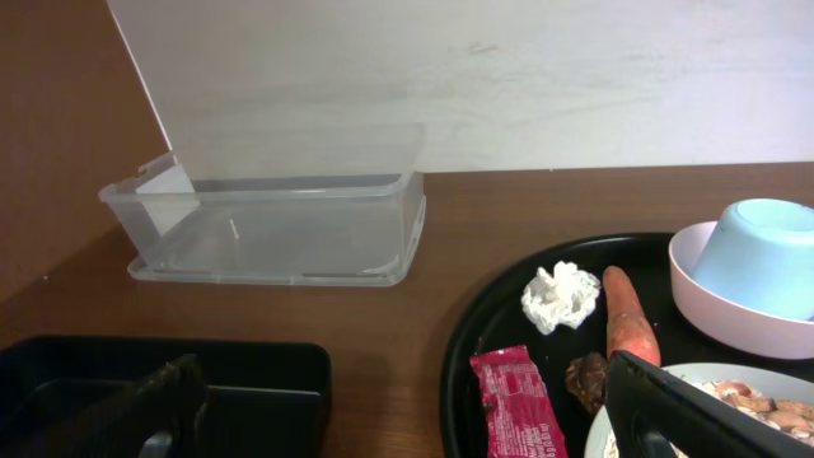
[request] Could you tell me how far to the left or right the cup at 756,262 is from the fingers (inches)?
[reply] 9 inches to the right.
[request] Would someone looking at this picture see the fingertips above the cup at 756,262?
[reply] No.
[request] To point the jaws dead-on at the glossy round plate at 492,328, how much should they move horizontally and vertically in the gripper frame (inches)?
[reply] 3 inches to the right, 6 inches down.
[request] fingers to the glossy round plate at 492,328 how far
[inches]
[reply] 10 inches.
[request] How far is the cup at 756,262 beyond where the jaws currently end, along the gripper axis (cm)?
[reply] 16 centimetres.
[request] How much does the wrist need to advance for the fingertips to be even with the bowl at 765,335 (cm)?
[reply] 14 centimetres.
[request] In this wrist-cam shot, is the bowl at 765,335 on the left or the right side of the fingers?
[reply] Right.
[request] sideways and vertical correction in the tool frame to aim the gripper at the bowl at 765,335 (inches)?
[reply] 9 inches to the right, 4 inches down.
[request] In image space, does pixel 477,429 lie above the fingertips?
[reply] No.
